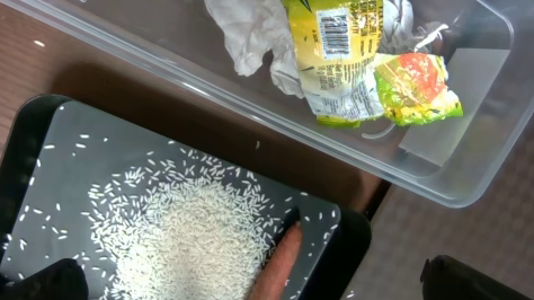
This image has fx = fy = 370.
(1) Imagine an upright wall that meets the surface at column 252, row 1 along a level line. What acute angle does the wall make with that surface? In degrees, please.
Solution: 43
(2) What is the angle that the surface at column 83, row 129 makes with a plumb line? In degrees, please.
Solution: 89
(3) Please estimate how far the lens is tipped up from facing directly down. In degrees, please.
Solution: 18
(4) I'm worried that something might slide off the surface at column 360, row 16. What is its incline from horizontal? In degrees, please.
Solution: 34
